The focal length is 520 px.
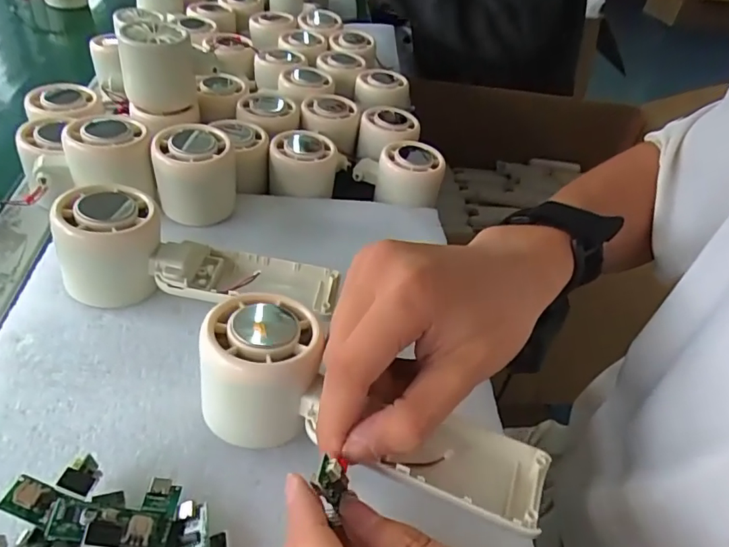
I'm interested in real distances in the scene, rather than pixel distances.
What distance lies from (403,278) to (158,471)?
0.478ft

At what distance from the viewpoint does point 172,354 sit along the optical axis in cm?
28.5

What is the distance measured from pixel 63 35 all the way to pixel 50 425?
67.9 centimetres

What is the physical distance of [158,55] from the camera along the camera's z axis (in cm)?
40.2

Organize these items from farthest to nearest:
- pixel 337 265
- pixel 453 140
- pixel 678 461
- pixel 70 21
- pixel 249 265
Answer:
pixel 453 140 > pixel 70 21 > pixel 337 265 > pixel 249 265 > pixel 678 461

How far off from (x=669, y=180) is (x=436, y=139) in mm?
646

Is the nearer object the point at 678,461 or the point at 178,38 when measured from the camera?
the point at 678,461

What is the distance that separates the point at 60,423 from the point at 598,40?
1598 millimetres

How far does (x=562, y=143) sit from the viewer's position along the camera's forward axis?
1016 mm

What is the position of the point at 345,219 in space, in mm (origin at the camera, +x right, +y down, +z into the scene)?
(-15, -44, 414)

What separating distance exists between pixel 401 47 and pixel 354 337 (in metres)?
1.026

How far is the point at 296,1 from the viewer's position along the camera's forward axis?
765 mm

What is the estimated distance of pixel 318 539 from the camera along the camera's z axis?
175mm

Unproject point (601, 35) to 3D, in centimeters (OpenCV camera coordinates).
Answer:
(65.7, -66.0, 143.2)

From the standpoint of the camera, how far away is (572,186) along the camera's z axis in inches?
13.98

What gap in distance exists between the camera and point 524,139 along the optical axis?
99.5 centimetres

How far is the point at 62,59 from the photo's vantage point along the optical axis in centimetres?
70.7

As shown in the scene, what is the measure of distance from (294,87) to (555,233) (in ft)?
1.070

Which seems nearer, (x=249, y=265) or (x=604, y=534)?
(x=604, y=534)

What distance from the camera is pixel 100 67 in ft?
1.670

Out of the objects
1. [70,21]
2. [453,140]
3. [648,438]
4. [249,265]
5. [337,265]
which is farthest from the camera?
[453,140]

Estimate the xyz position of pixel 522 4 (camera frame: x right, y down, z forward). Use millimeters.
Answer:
(252, -430, 825)

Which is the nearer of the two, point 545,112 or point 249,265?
point 249,265
